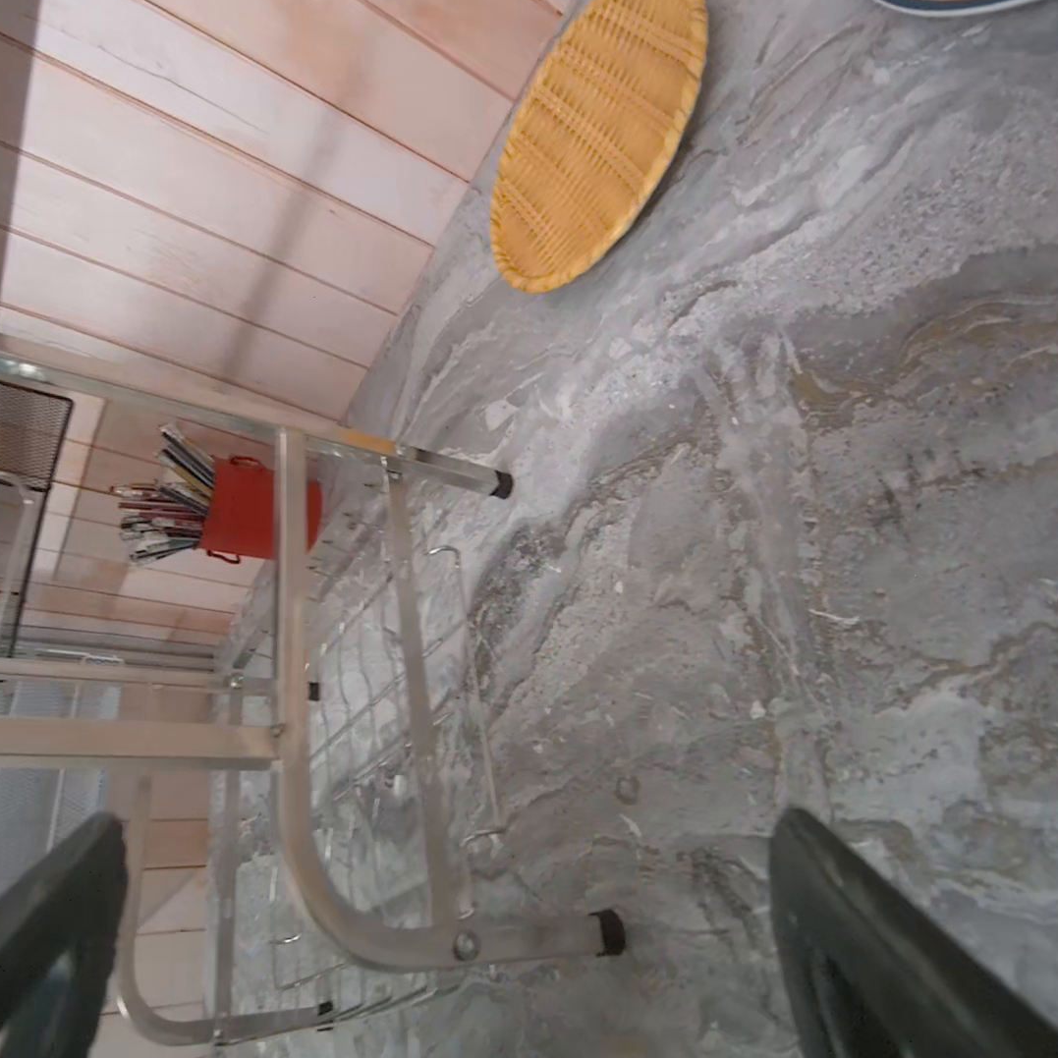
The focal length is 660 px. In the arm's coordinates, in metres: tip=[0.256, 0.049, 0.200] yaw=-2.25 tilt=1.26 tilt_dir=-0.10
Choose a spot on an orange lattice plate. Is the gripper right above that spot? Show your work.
Orange lattice plate: pixel (604, 109)
Where the gripper would land: (1022, 829)
Error right in the image ~ -0.087 m
Error up in the image ~ 0.369 m
Image right, in the arm's axes = (cos(yaw), sin(yaw)) = (cos(-2.25), sin(-2.25)) = (-0.628, -0.778)
Image up, in the arm's axes = (-sin(yaw), cos(yaw)) = (0.778, -0.628)
Move = error right * image right + error up * image up = -0.087 * (-0.628, -0.778) + 0.369 * (0.778, -0.628) = (0.342, -0.164) m
Goal = tip + move = (0.256, 0.049) + (0.342, -0.164) = (0.598, -0.115) m
Distance to move = sqrt(0.342**2 + (-0.164)**2) = 0.379 m
Lined up (within 0.02 m)? 0.379 >= 0.02, so no
